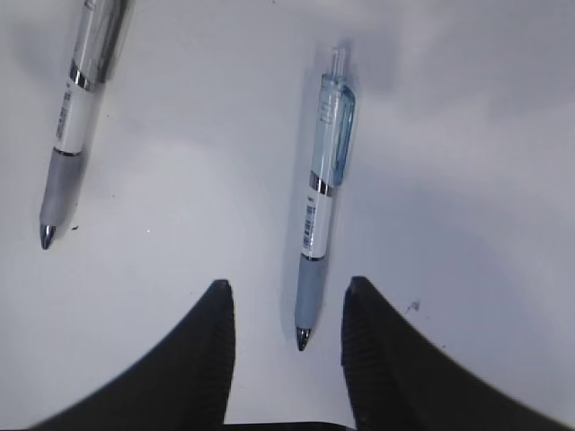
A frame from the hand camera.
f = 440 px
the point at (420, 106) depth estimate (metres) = 0.191
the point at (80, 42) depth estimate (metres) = 0.190
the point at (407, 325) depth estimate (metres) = 0.092
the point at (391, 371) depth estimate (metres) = 0.075
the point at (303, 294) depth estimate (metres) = 0.218
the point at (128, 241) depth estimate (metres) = 0.228
